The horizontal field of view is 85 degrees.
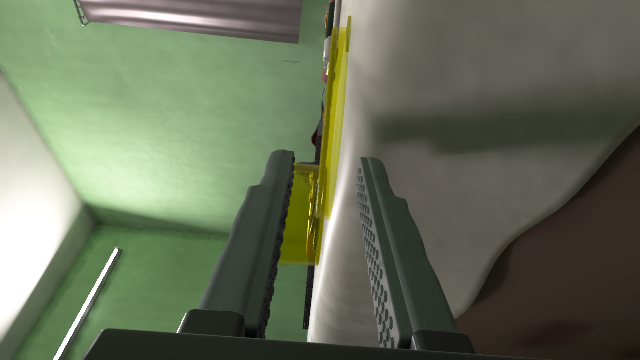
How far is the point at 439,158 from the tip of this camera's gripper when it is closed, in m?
0.07

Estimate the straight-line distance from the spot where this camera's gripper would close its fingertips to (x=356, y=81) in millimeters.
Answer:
49

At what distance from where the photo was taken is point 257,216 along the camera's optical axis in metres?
0.11

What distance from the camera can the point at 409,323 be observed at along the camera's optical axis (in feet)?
0.26

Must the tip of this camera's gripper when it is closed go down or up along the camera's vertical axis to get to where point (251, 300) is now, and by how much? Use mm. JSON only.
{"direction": "down", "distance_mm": 33}

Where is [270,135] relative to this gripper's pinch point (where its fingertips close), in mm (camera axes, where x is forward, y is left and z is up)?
(2391, 366, 321)

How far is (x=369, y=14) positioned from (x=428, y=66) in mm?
35

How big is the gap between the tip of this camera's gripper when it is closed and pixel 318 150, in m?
0.62

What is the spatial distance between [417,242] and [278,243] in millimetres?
43

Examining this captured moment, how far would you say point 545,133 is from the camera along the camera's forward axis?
0.557ft

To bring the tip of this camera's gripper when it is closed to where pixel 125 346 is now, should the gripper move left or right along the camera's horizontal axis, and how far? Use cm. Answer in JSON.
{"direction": "left", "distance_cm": 3.4}

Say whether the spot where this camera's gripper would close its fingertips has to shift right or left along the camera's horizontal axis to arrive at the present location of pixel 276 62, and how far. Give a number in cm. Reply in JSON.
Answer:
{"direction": "left", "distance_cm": 27.1}

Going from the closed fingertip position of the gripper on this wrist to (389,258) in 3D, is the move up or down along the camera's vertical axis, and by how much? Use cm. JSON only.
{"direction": "down", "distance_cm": 2.7}

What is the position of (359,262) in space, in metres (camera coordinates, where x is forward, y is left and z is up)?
(0.273, -0.031, -0.064)

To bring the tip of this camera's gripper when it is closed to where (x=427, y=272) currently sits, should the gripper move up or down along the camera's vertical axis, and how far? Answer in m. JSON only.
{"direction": "down", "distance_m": 0.030}

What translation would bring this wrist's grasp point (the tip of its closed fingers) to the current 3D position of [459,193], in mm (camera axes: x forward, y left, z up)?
(39, -80, -13)

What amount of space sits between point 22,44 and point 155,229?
1.89m

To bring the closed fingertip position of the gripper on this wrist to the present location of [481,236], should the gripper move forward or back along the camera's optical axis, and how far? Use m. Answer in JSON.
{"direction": "forward", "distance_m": 0.069}

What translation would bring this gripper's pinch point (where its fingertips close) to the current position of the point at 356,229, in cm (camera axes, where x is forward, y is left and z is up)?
(7.8, -2.3, -4.0)

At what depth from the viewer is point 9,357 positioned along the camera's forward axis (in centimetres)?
257.2
